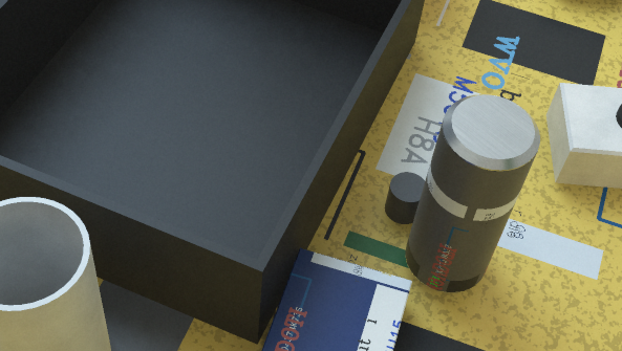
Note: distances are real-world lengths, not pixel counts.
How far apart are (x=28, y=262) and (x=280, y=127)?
0.702ft

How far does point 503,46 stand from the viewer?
2.414 ft

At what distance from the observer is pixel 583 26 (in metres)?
0.757

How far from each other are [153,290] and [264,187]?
110mm

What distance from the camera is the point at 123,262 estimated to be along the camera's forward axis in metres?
0.554

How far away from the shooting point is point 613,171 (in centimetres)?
64.1

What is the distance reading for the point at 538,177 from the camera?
65.9cm

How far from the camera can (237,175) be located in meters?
0.635

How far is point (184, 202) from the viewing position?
61.8 cm

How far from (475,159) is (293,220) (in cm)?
10.7

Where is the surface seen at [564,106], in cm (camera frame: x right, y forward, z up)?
(17.5, 65.1, 4.8)

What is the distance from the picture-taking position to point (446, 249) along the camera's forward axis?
55.6cm

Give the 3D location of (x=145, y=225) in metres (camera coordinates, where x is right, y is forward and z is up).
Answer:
(-0.089, 0.512, -0.027)

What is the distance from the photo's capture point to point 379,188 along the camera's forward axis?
0.642 metres

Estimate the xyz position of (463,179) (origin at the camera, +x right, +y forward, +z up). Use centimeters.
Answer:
(8.1, 50.5, -0.2)

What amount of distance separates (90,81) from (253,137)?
0.125 metres
